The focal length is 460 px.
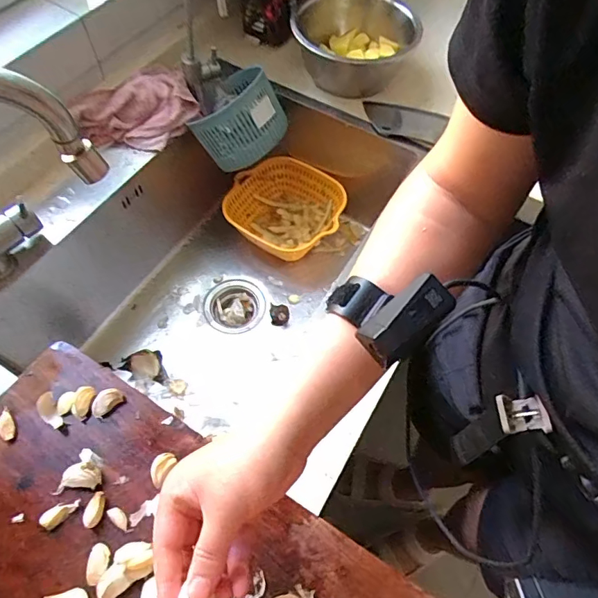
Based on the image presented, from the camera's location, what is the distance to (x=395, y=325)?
30.4cm

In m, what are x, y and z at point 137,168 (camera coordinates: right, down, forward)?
(-0.242, -0.196, 0.691)

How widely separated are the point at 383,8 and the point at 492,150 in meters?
0.573

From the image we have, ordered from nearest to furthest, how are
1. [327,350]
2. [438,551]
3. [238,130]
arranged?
[238,130], [327,350], [438,551]

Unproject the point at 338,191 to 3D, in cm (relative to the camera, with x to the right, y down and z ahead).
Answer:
(7.3, -20.1, 85.8)

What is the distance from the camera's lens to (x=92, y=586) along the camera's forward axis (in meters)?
0.403

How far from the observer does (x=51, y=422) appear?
0.475 metres

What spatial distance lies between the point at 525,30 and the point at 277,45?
2.464ft

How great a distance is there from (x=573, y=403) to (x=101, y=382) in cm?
44.0

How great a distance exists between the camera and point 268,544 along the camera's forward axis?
0.436 metres

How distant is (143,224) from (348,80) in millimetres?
424

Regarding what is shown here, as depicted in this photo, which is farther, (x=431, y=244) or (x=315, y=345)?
(x=315, y=345)

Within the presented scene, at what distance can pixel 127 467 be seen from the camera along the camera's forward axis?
46.3 centimetres

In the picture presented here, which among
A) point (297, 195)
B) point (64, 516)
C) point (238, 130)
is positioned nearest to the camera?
point (64, 516)

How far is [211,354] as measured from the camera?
0.780 meters

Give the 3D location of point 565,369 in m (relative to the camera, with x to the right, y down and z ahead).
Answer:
(0.170, 0.045, 0.293)

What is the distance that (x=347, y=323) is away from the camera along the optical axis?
0.341 meters

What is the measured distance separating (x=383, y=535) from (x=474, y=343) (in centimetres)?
80.8

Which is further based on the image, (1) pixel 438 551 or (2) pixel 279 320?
(1) pixel 438 551

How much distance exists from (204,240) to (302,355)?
0.298m

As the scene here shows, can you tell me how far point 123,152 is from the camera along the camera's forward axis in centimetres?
70.0

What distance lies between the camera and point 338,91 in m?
0.789

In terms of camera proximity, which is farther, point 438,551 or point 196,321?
point 438,551
